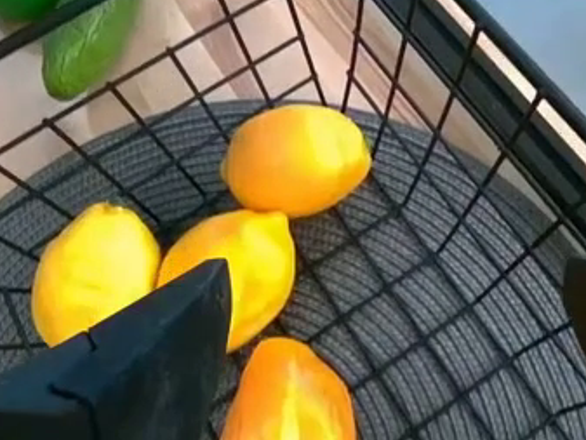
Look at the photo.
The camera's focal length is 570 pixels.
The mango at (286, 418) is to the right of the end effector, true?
No
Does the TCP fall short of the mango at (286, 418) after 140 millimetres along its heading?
No
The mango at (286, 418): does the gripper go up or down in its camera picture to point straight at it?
Down
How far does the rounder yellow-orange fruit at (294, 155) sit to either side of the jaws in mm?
Left 34 millimetres
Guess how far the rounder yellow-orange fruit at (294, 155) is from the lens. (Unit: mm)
246 millimetres
